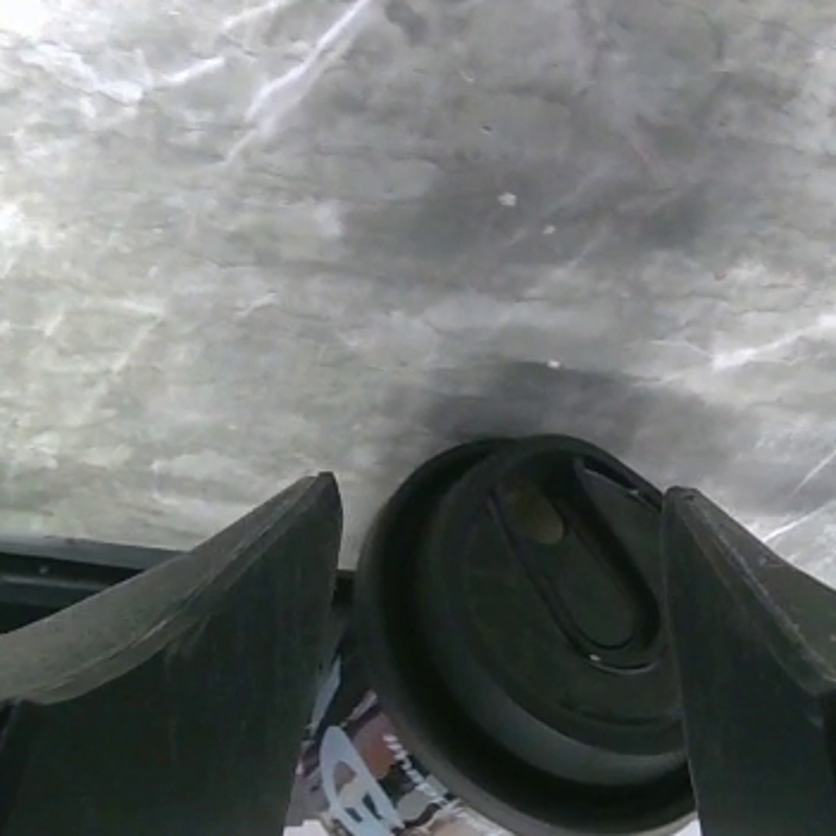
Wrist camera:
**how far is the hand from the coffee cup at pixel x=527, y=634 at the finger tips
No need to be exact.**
0.04 meters.

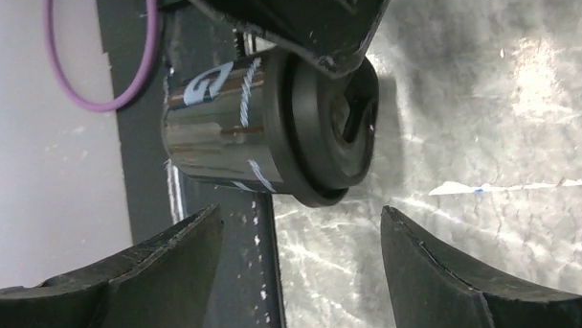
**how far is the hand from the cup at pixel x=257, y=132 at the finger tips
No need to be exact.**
0.04 meters.

